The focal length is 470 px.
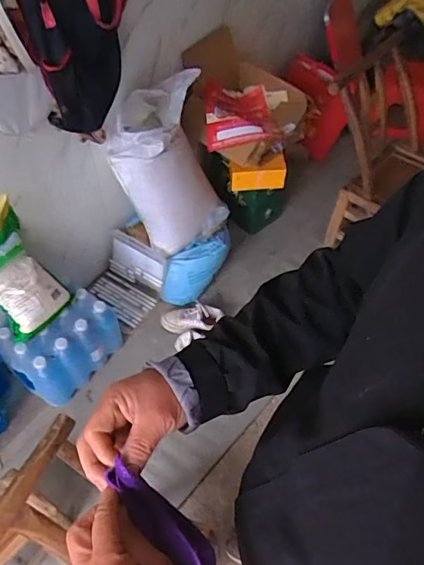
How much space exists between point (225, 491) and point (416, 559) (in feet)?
4.323

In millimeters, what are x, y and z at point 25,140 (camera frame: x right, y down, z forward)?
(-541, -405, 1383)

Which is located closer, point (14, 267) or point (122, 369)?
point (14, 267)

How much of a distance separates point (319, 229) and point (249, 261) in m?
0.392

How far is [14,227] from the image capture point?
148.8 cm

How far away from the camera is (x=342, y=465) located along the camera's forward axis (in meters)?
0.302

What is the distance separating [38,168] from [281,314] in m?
1.210

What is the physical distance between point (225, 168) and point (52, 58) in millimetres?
1031

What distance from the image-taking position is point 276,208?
215.1cm

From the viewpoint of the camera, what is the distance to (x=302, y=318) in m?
0.474

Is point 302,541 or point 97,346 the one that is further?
point 97,346

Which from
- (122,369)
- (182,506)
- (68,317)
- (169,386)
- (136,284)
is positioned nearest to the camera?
(169,386)

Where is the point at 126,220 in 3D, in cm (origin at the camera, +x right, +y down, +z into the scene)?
(-34.6, -24.0, 190.4)

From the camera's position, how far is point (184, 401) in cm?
42.5

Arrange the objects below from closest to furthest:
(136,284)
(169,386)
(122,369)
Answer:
(169,386), (122,369), (136,284)

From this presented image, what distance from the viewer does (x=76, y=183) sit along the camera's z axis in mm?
1613

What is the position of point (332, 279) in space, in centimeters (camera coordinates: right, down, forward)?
(11.9, -0.1, 48.2)

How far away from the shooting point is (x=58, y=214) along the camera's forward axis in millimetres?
1637

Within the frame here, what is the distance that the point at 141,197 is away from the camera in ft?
5.548

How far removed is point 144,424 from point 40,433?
141.7 centimetres

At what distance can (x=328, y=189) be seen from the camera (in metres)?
2.235

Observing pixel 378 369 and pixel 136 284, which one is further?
pixel 136 284

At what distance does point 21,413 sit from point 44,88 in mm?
1085
